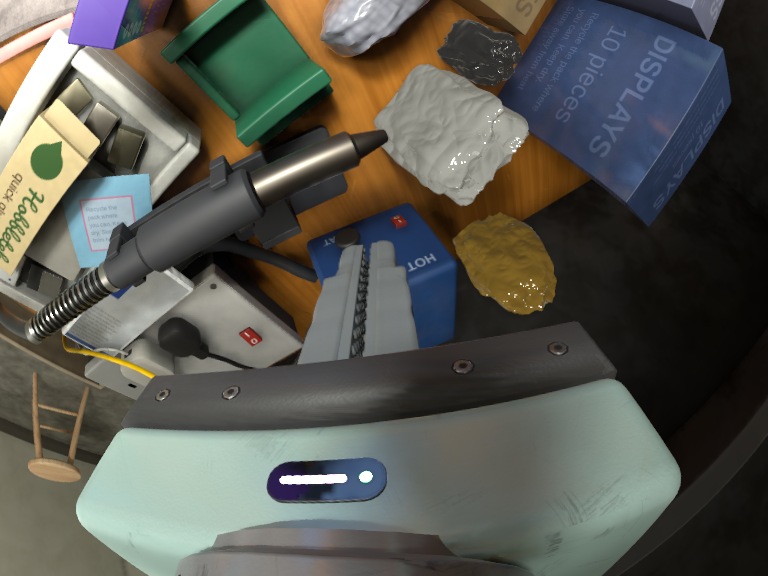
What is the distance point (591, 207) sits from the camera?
424mm

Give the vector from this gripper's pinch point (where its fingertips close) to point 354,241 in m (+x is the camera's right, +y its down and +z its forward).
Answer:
(-0.019, -0.028, 0.121)

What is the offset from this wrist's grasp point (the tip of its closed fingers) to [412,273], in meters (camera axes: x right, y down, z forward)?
(0.030, 0.000, 0.107)

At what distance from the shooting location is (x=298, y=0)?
0.595 ft

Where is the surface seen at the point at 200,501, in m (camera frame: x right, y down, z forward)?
(-0.030, 0.035, 0.045)

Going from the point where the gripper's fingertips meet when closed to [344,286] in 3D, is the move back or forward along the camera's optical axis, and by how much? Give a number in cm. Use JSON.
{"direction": "back", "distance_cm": 4.9}

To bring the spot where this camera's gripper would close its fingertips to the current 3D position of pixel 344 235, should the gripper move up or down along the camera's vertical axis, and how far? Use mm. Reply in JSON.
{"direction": "up", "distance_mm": 35}

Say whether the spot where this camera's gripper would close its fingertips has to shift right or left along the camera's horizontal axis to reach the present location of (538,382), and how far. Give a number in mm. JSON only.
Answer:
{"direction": "right", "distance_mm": 35}

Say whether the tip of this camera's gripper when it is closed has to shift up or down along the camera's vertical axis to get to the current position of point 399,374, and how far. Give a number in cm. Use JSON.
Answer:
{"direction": "down", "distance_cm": 3.0}

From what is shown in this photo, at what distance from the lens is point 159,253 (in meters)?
0.17

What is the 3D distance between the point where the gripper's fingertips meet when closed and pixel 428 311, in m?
0.16

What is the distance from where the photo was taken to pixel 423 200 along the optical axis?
363 millimetres

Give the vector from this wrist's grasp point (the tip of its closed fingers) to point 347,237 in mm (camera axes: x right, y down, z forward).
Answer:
(-26, -32, 125)

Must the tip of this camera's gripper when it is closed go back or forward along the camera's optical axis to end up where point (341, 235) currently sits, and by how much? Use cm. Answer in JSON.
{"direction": "forward", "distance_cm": 12.8}

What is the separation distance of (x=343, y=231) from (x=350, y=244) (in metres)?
0.02

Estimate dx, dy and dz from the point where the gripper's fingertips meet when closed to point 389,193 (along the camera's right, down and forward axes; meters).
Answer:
(0.012, -0.081, 0.155)

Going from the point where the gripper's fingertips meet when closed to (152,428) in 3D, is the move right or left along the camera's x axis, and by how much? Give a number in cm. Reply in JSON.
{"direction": "left", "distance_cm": 4.6}

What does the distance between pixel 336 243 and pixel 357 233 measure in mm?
21

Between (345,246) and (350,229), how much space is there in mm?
20

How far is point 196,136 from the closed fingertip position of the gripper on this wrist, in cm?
15.4
